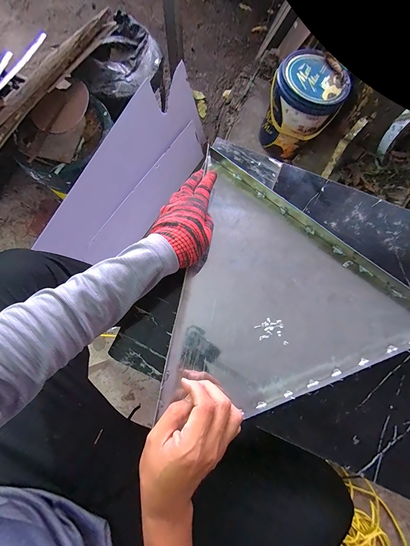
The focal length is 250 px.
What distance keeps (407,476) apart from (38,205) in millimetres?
1270

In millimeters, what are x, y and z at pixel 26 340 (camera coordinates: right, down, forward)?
(-182, 69, 256)

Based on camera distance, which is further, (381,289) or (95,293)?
(381,289)

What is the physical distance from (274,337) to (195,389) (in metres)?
0.144

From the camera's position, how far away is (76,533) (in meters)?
0.320

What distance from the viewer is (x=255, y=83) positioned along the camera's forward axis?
109.8 cm

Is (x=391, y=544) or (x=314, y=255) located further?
(x=391, y=544)

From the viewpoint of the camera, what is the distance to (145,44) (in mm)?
890

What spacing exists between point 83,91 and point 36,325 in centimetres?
82.7

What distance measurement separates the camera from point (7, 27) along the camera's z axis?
4.221 feet

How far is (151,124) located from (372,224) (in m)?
0.761

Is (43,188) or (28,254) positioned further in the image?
(43,188)

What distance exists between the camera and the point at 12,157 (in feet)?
3.006

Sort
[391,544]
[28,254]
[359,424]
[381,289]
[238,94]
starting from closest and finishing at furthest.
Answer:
[359,424] → [381,289] → [28,254] → [391,544] → [238,94]

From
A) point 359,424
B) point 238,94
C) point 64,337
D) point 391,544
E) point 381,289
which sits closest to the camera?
point 64,337

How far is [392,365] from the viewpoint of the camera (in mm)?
360

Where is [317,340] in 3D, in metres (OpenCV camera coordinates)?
(0.167, 0.100, 0.373)

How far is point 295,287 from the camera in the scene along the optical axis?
38.9 centimetres

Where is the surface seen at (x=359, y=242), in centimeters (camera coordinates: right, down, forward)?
(25.3, -5.0, 41.1)

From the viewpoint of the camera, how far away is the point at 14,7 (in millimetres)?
1387

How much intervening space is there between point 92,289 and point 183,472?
0.216m

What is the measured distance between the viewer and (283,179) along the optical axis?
43.9 centimetres

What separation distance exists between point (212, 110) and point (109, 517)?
55.89 inches
